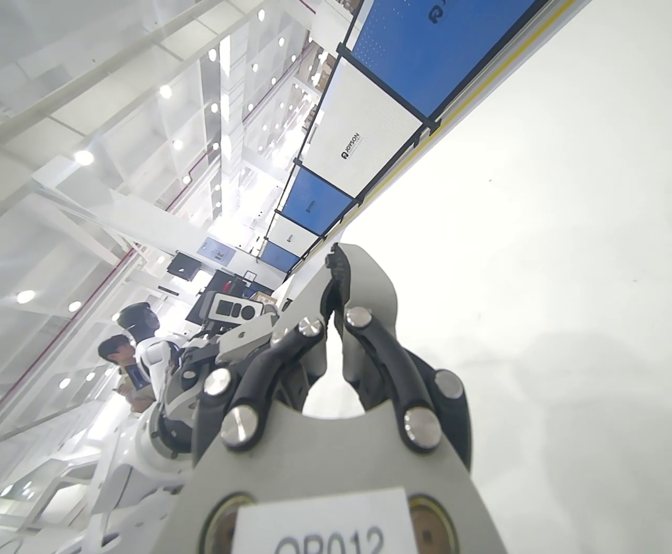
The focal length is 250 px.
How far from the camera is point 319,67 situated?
712.5 centimetres

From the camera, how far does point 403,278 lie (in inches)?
14.14

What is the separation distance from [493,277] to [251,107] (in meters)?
8.187

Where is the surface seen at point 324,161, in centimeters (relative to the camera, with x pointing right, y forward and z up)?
(-19.3, 307.9, 133.6)

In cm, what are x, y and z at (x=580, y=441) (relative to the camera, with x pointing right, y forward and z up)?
(12.7, 12.5, -9.4)

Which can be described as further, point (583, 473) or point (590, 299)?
point (590, 299)

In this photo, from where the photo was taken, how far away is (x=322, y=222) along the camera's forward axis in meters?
4.233

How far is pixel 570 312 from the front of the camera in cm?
15.7

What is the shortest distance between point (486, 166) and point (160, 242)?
6.531 metres

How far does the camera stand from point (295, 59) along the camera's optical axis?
274.12 inches

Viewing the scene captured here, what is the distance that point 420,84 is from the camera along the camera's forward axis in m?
2.053

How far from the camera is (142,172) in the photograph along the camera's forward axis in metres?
5.598

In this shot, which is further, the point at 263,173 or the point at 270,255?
the point at 263,173

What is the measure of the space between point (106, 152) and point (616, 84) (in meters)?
7.223

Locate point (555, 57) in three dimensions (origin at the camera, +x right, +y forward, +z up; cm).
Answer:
(26.9, 29.6, 25.9)

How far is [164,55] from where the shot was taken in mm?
4807

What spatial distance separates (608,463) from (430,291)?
0.622 ft

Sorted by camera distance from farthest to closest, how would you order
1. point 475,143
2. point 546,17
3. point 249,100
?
point 249,100 → point 546,17 → point 475,143

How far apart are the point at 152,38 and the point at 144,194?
3.195 metres

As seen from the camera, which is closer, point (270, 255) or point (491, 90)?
point (491, 90)

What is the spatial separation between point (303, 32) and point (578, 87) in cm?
962.5

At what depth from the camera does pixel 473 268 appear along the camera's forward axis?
250 mm

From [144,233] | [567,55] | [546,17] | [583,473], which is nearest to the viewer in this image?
[583,473]
